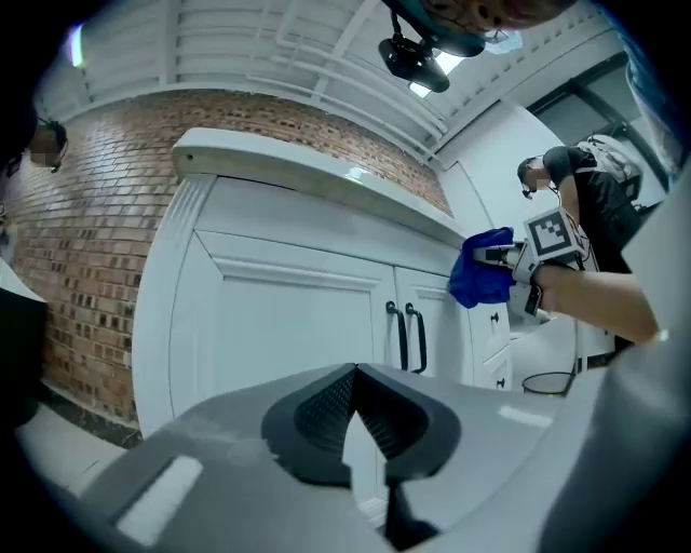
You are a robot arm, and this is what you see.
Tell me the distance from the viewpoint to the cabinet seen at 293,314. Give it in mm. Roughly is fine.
180 mm
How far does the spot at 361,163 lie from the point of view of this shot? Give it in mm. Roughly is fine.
1078 mm
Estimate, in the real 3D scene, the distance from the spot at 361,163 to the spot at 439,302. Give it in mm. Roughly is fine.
1225 mm
